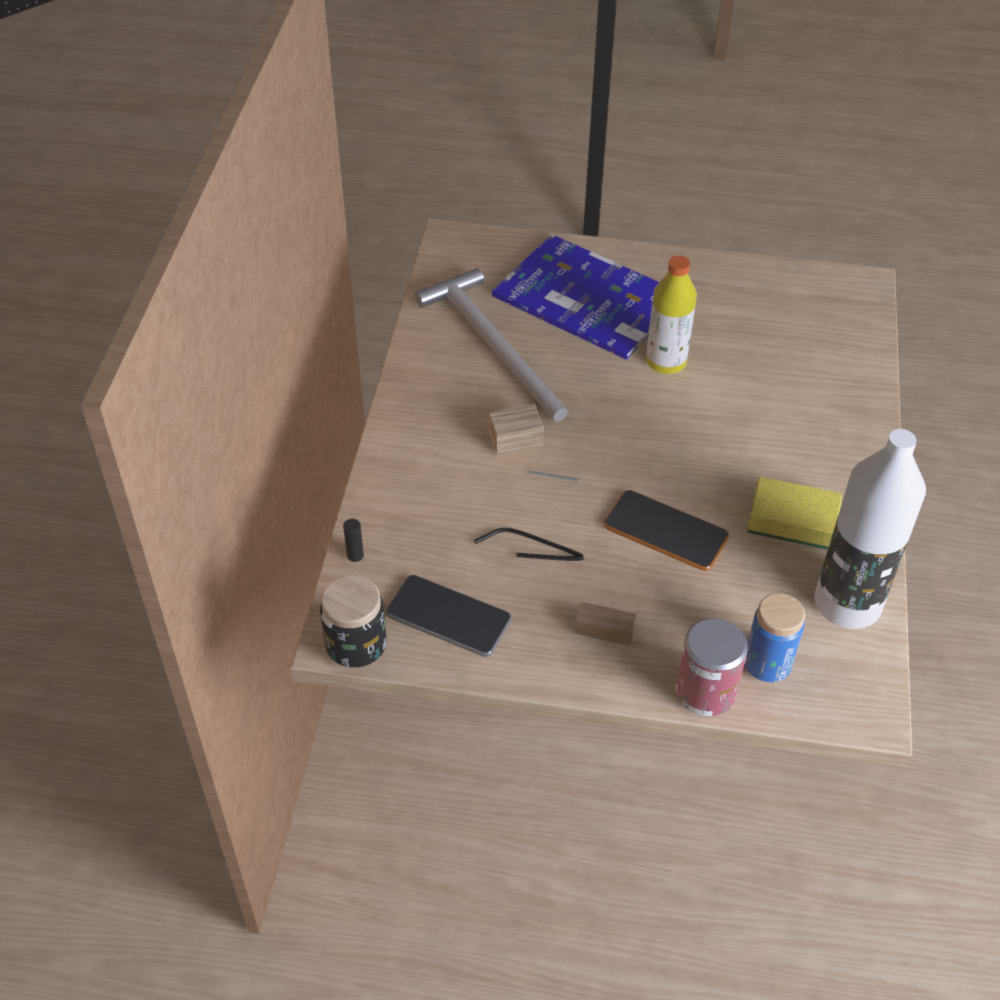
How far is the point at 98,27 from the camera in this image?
13.867 feet

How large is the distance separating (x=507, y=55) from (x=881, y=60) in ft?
3.633

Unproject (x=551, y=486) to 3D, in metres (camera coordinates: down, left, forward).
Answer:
(-0.019, -0.072, 1.944)

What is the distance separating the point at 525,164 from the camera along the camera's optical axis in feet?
12.480

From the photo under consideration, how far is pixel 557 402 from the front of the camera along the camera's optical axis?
201.4cm

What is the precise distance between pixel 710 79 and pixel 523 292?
7.112 feet

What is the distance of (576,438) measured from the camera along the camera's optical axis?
6.572 feet

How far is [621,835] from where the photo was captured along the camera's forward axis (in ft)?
8.279

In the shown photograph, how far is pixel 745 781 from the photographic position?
102.20 inches

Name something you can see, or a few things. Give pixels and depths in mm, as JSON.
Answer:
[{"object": "block", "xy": [516, 429], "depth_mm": 1957}, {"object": "book", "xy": [582, 295], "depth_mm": 2183}]

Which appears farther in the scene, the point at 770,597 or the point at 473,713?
the point at 473,713

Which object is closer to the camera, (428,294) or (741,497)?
(741,497)

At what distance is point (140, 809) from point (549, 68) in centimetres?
252.9

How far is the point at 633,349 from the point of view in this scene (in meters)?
2.118

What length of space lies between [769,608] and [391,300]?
1.970m

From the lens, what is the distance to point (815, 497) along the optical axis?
1886mm

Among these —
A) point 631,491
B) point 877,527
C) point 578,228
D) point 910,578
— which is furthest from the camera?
point 578,228

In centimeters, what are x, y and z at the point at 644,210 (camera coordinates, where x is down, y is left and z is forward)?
(-76.1, -38.0, 367.9)
